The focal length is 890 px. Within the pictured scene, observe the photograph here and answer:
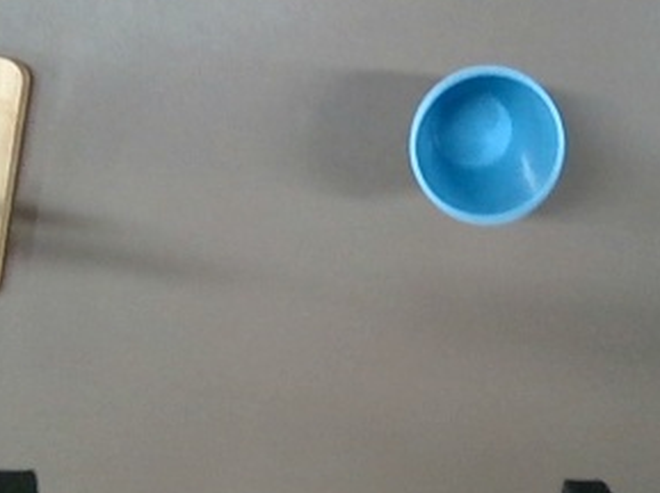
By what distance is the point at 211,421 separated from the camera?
600mm

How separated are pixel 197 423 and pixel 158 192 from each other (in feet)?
0.514

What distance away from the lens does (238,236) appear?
57.3 cm

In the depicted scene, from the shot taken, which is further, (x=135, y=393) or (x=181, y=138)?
(x=135, y=393)

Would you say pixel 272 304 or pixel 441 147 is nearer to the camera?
pixel 441 147

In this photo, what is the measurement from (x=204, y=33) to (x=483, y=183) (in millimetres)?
196

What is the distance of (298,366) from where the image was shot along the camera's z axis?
58.8 centimetres

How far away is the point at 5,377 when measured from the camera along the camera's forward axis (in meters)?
0.605

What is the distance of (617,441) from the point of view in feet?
1.906

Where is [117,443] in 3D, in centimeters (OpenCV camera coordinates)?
(-14.3, 13.2, 60.9)

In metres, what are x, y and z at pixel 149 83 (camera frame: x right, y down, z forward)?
(-0.114, -0.103, 0.557)

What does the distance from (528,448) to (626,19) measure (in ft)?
0.925

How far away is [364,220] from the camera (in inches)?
22.22

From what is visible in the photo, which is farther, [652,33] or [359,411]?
[359,411]

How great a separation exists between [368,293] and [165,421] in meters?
0.163

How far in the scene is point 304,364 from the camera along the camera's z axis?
587mm

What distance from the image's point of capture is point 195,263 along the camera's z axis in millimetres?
578

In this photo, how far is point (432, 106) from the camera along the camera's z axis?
490mm

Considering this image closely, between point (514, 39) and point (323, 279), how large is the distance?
0.193 meters

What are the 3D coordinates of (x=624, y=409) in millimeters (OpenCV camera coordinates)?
(192, 106, 576)

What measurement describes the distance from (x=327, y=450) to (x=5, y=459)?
0.724 ft
